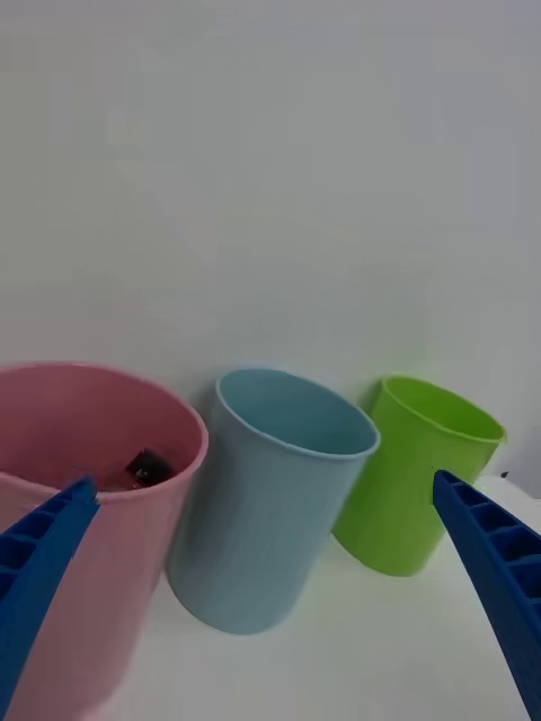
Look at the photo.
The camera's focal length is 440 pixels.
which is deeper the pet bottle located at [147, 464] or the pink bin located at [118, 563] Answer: The pet bottle.
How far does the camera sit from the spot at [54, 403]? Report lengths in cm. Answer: Approx. 36.4 cm.
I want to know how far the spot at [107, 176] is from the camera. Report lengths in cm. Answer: Approx. 34.6 cm.
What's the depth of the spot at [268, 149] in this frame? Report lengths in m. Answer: Approx. 0.394 m.
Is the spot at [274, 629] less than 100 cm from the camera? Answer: Yes.
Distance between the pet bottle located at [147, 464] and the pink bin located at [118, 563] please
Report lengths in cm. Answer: Approx. 8.4 cm.
